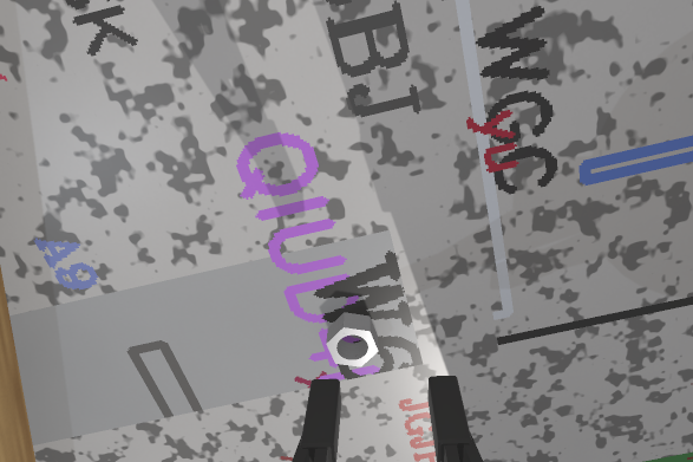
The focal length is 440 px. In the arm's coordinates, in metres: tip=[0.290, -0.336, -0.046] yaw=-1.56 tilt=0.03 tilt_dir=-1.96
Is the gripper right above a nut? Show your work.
Nut: at (352, 350)
Going straight down, the gripper lands at: (379, 306)
Gap right in the image: about -0.008 m
Gap up in the image: about -0.013 m
Image right, in the arm's axes = (cos(yaw), sin(yaw)) = (cos(-1.56), sin(-1.56)) = (0.011, -1.000)
Image up, in the arm's axes = (-sin(yaw), cos(yaw)) = (1.000, 0.011)
Move = gap right * image right + gap up * image up = -0.008 * (0.011, -1.000) + (-0.013) * (1.000, 0.011) = (-0.013, 0.008) m
New position = tip + move = (0.290, -0.336) + (-0.013, 0.008) = (0.277, -0.328) m
Length of the move = sqrt((-0.013)^2 + 0.008^2) = 0.015 m
Lined up (within 0.02 m)? 0.015 < 0.02, so yes
